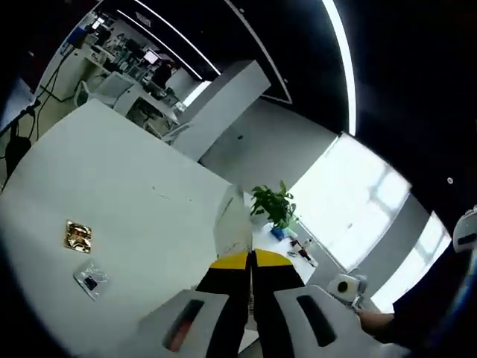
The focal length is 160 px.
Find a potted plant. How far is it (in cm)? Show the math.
Pixel: (270, 201)
Edge pixels: (254, 187), (291, 219)
Size in pixels = √((291 − 254)² + (219 − 187)²) = 49 px
Actual size ≈ 36.5 cm
Distance from the camera = focal length × actual size ÷ size in pixels = 160 × 36.5 ÷ 49 = 119.2 cm
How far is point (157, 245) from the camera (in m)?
0.348
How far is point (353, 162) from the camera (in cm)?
224.0
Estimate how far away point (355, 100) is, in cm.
146.6
